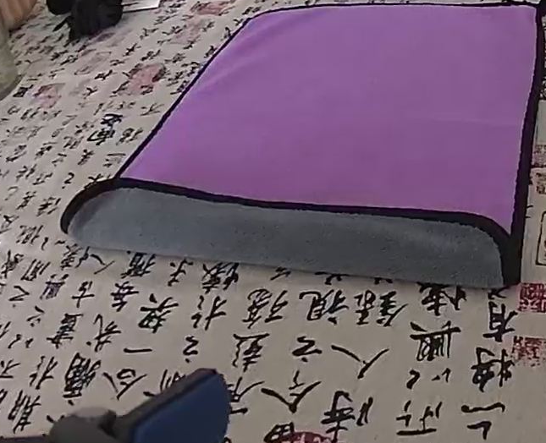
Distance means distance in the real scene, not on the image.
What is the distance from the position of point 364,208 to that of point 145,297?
14.3cm

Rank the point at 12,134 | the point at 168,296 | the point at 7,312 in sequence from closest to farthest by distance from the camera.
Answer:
the point at 168,296
the point at 7,312
the point at 12,134

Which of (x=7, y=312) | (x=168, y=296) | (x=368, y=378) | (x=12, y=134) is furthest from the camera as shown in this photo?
(x=12, y=134)

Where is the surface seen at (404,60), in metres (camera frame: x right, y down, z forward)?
(0.103, -0.131, 0.492)

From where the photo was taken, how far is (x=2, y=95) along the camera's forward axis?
0.652 meters

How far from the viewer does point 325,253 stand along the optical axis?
351 millimetres

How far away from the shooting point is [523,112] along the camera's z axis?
0.410 metres

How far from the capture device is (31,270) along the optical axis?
42.7 cm

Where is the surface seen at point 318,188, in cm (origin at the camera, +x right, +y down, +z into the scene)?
(2.9, -2.1, 40.2)

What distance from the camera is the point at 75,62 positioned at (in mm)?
666

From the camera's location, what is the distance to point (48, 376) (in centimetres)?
35.4

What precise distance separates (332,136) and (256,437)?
0.225 metres

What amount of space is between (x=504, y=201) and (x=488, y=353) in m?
0.106

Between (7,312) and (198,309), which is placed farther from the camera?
(7,312)

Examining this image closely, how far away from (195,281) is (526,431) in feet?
0.680

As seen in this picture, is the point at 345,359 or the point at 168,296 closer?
the point at 345,359

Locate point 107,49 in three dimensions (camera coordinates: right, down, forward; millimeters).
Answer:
(-189, -186, 666)

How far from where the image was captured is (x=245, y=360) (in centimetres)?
32.7

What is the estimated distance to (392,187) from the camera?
0.387 meters

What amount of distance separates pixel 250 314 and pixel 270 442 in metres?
0.080

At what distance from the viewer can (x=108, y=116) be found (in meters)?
0.551

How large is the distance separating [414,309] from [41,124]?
0.420 m
